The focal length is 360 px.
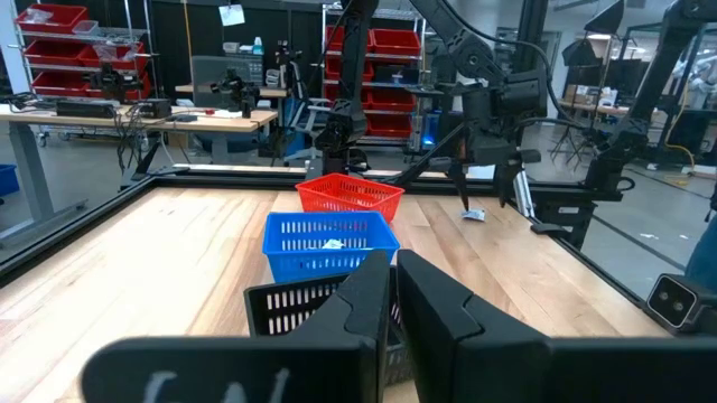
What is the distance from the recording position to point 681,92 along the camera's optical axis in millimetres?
4311

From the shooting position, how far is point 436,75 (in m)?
4.77

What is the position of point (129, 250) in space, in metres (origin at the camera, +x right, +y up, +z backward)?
(-0.319, -0.062, -0.494)

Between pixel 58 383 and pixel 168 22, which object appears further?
pixel 168 22

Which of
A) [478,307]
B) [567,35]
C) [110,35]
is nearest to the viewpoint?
[478,307]

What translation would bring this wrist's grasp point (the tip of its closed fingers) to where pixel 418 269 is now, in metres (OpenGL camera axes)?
(0.004, 0.003, 0.020)

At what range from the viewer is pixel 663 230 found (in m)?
3.15

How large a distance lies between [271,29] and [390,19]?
1.63m

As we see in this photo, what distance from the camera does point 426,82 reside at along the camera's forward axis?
4.85 meters

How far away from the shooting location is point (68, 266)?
1.457 ft

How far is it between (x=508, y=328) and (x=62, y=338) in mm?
416

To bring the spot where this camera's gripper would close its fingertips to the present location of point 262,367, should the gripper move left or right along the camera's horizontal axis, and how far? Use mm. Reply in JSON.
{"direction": "left", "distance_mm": 20}

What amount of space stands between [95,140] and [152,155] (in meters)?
3.85

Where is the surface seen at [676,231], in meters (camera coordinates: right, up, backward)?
(2.752, -0.227, -3.137)

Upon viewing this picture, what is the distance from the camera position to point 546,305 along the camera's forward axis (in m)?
0.42

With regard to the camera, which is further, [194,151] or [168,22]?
[168,22]

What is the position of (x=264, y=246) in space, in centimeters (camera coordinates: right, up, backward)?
(-10.8, -4.6, -40.4)

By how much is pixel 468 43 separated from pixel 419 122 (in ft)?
14.70

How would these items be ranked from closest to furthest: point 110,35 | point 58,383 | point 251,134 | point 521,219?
point 58,383, point 521,219, point 251,134, point 110,35

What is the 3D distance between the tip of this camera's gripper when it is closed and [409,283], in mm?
21

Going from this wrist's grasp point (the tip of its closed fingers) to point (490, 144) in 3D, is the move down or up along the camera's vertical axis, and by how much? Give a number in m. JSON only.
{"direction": "up", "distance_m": 0.115}

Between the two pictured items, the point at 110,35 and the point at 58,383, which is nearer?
the point at 58,383

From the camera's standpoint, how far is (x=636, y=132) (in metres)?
0.70

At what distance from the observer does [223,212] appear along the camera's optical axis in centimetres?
63.8

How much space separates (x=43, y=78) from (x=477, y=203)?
612.6cm

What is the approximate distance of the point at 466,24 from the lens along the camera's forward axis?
59.5 centimetres

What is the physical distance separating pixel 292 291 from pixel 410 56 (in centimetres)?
497.2
